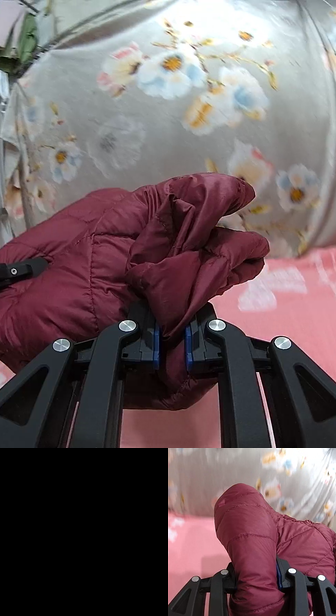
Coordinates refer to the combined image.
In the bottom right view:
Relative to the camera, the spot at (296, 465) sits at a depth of 22 inches.
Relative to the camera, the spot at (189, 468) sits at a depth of 16 inches.
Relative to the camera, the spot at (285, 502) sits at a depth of 29 inches.
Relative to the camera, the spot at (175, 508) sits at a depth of 22 inches.
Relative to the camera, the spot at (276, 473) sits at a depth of 23 inches.
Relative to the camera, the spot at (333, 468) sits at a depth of 23 inches.
